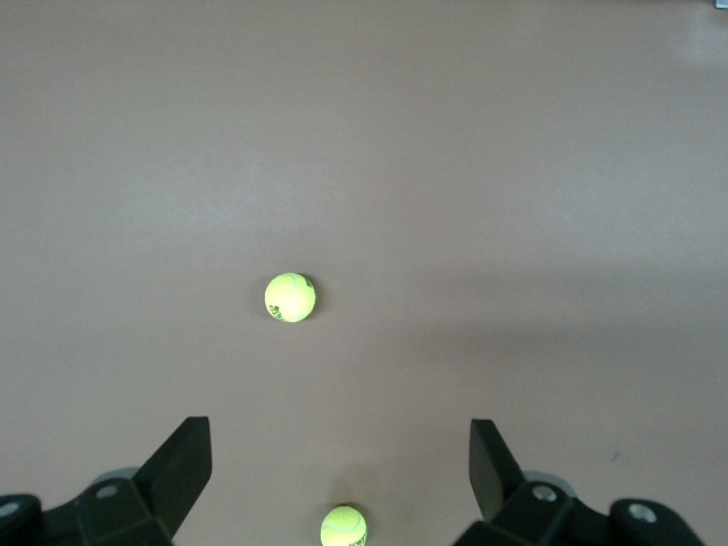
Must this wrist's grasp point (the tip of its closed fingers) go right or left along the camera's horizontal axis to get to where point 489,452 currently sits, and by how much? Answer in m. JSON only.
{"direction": "right", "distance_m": 0.045}

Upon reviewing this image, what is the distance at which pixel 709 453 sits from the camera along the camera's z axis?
66.3cm

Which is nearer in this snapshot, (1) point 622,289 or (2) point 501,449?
(2) point 501,449

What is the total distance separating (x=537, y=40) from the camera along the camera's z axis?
607 millimetres

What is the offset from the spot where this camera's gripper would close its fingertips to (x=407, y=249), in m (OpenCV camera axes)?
(0.068, -0.103, 0.469)

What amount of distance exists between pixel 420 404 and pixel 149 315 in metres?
0.419

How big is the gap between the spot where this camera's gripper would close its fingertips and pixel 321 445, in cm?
53.6

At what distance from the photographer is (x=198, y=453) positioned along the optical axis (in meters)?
0.142

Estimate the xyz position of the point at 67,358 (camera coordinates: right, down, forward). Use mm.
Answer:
(-445, 120, 648)

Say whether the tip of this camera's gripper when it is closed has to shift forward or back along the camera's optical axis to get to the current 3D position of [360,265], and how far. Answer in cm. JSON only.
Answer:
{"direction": "forward", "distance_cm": 47.1}

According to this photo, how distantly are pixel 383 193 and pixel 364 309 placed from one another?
0.169 metres

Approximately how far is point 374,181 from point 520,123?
0.723 ft

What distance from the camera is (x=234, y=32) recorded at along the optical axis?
606mm

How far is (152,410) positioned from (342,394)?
28.6 cm

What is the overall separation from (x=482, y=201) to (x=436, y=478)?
41.9 centimetres

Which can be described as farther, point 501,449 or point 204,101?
point 204,101

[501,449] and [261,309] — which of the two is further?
[261,309]

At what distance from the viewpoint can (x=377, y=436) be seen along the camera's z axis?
2.166 ft

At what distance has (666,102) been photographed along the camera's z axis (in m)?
0.615

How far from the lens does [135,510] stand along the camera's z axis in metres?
0.104

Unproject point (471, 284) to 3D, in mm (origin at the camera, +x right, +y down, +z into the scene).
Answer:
(150, 10, 638)

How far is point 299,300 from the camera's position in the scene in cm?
58.5

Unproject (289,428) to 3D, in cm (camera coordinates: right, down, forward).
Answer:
(-11.7, 22.5, 65.9)

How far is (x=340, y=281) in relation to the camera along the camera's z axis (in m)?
0.638

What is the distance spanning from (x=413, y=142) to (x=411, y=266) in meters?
0.175
